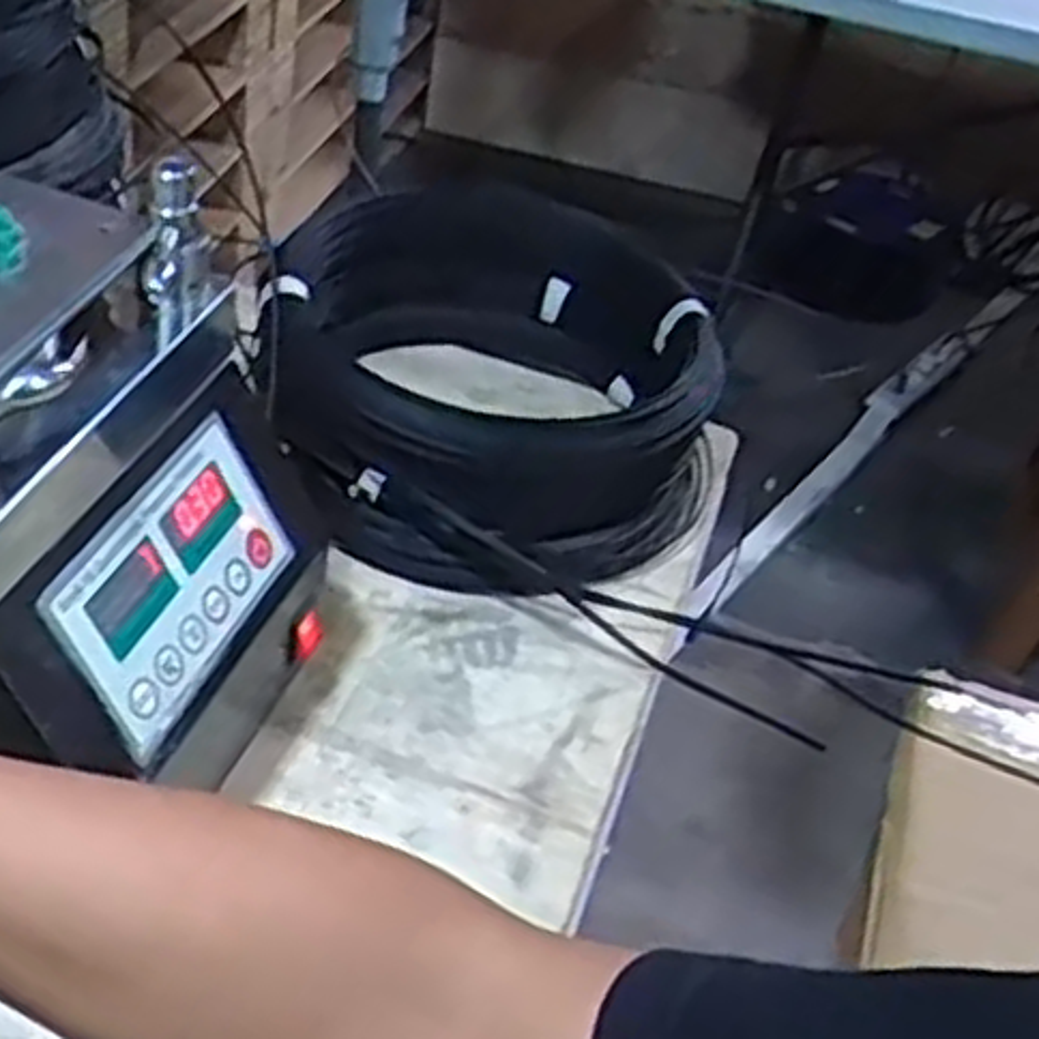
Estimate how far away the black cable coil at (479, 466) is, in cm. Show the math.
Edge pixels: (254, 370), (724, 370)
Real span ~ 32.0 cm
Span in pixels = 724 - 254 = 470 px
Focal length ~ 1410 px
Distance = focal length * real span / span in pixels = 1410 * 32.0 / 470 = 96.0 cm
